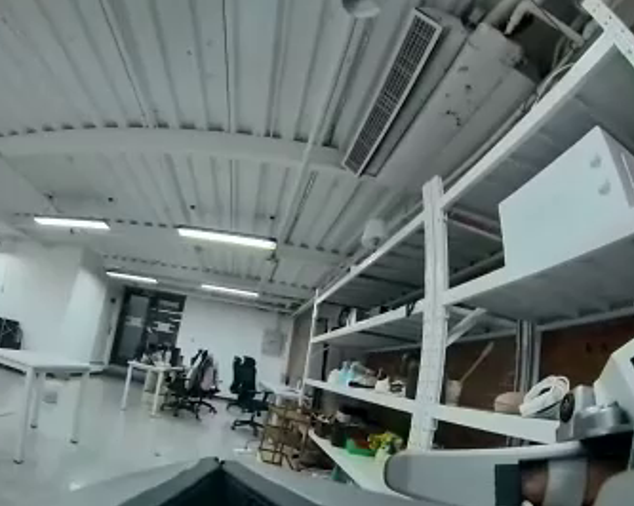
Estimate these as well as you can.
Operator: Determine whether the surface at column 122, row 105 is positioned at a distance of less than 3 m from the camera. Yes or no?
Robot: yes
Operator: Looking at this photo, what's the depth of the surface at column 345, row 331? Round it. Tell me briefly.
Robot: The surface at column 345, row 331 appears at a camera distance of 2.1 m.
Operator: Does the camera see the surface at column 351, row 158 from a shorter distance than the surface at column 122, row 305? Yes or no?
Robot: yes
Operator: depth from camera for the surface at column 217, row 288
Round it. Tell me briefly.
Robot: The camera sees the surface at column 217, row 288 at a depth of 5.1 m.
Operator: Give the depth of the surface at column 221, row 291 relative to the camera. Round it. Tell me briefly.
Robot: From the lens, the surface at column 221, row 291 is about 5.2 m away.
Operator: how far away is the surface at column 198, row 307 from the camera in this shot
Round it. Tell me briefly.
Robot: The distance from the camera to the surface at column 198, row 307 is 5.0 m.
